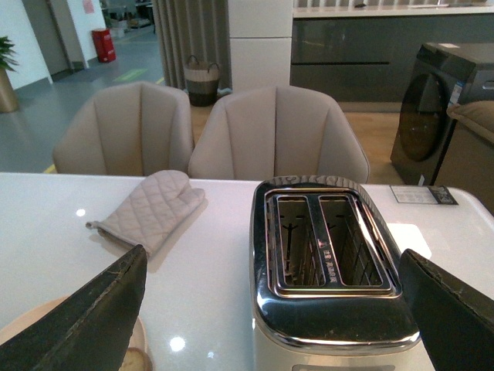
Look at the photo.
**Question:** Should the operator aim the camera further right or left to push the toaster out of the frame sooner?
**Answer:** Left

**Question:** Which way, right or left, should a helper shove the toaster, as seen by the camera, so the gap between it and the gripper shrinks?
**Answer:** Left

